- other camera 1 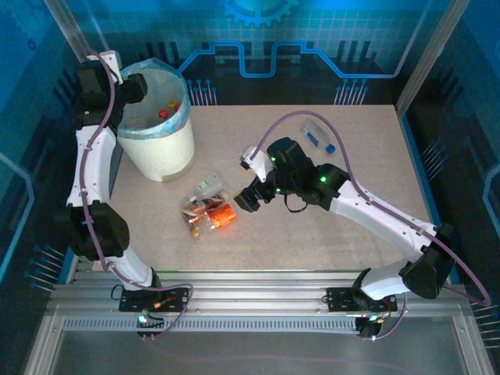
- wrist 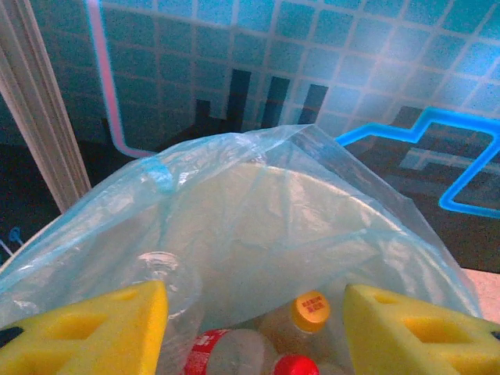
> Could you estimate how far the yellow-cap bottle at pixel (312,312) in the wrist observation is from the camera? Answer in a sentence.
The z-distance from the camera to the yellow-cap bottle at pixel (312,312) in the wrist observation is 24.7 cm.
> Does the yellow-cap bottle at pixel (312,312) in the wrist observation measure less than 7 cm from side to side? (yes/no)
Yes
